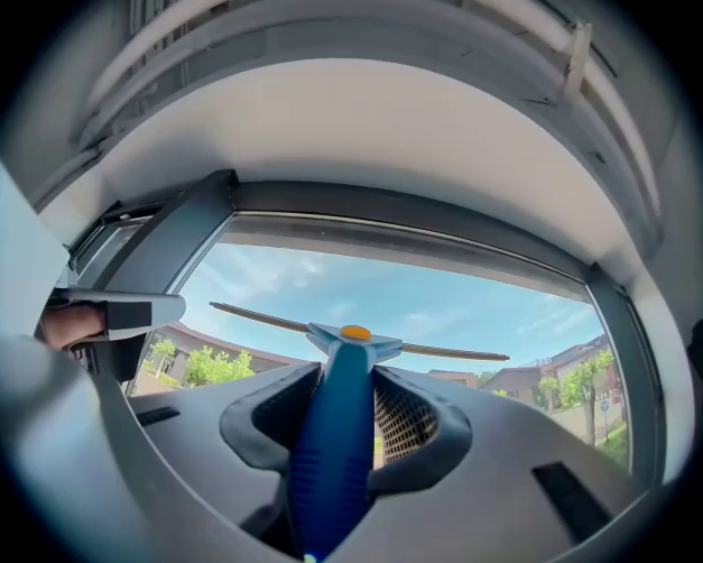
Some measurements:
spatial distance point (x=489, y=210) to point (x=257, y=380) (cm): 61.9
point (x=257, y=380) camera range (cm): 6.5
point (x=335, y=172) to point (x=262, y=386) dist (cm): 46.3
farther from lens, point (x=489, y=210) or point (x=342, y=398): point (x=489, y=210)
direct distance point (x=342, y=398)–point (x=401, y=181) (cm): 46.7
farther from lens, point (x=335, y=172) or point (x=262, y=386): point (x=335, y=172)
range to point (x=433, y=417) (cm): 4.9
